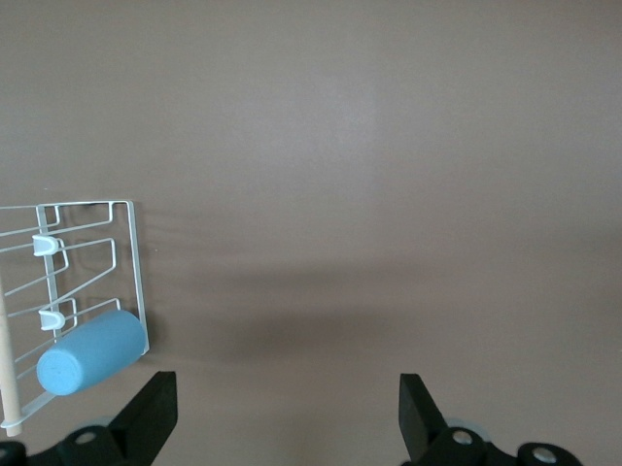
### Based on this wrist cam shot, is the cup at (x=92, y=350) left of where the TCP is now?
yes

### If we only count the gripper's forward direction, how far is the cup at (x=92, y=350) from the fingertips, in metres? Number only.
0.252

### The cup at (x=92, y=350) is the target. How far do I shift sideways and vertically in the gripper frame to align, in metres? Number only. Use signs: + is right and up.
[-0.241, -0.089]

